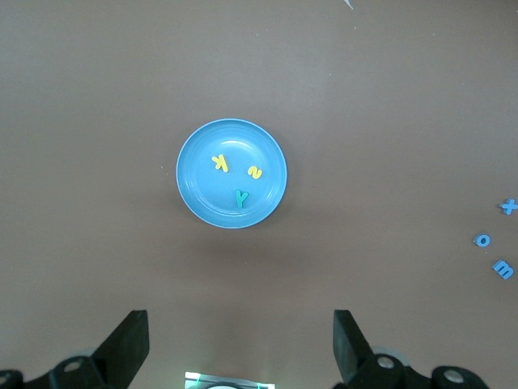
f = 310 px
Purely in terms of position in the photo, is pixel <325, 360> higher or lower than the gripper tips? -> Lower
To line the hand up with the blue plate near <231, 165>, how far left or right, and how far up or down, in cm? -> 4.6cm left, then 8.5cm up
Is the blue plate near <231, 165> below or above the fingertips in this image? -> Above
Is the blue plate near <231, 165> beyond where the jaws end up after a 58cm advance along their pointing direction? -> No
